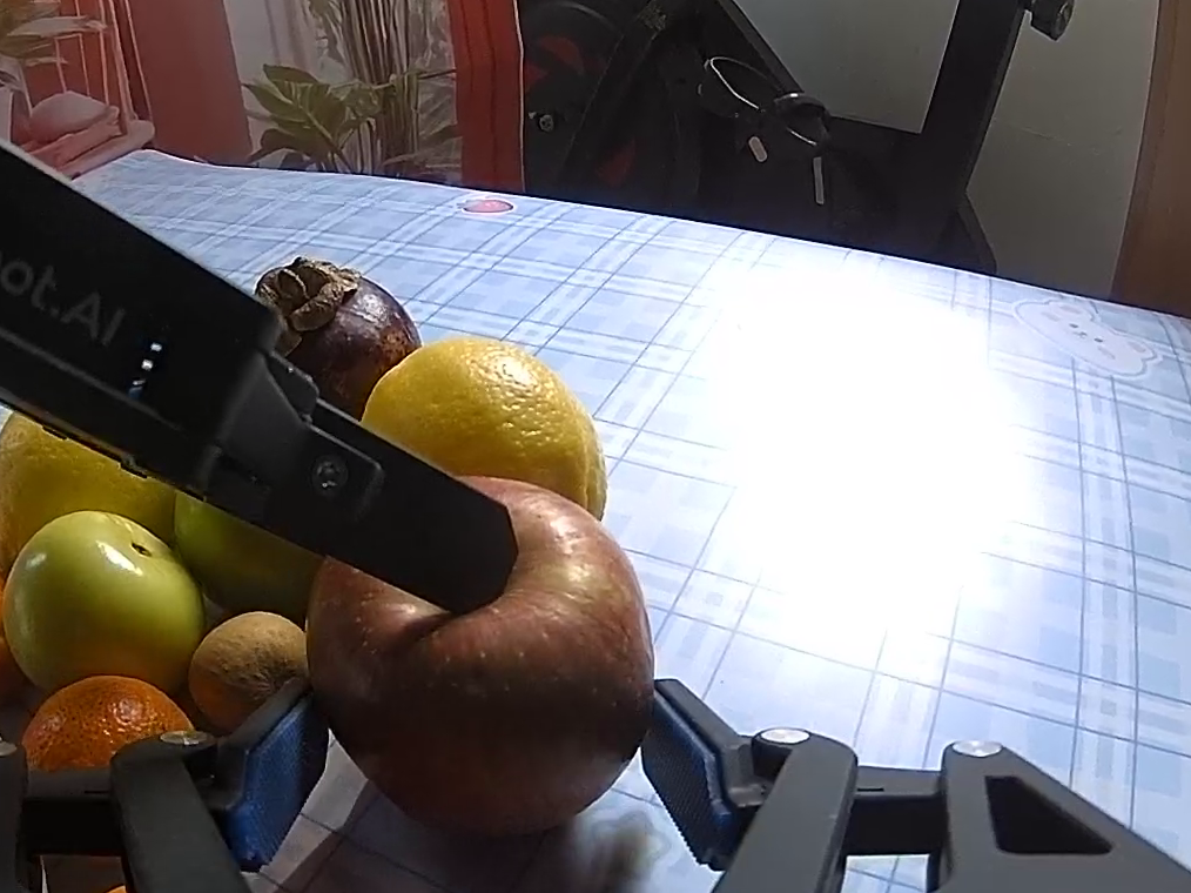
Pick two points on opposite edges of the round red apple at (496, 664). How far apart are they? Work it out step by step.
Real size: about 5.0 cm
Opposite edges: (349, 754), (637, 578)
Apparent size = sqrt((637 - 349)^2 + (754 - 578)^2) = 338 px
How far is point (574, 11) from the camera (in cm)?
107.3
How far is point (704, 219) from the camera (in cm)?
113.0
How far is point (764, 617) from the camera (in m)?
0.200
